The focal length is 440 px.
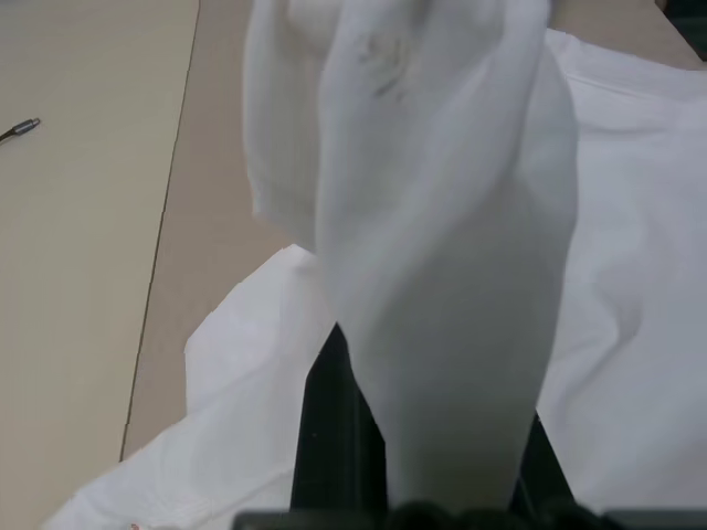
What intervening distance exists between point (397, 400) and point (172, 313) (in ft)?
0.773

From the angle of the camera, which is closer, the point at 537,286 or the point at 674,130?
the point at 537,286

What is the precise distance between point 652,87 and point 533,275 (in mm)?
274

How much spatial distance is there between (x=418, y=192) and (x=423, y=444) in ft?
0.134

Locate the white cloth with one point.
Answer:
[442, 221]

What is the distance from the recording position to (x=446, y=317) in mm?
65

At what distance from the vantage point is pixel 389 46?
2.42 inches

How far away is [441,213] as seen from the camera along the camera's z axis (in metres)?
0.062

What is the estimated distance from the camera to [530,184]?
63mm

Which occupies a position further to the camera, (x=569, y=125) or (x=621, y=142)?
(x=621, y=142)

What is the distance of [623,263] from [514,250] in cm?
20.5

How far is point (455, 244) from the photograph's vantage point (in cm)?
6.3

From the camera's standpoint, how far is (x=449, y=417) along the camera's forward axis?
6.9 cm

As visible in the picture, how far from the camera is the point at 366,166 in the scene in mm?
68

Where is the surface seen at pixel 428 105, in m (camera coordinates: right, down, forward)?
(0.011, -0.023, 0.063)

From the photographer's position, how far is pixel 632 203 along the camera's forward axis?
0.795ft

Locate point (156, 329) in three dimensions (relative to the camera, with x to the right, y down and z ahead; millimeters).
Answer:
(-121, 41, 268)
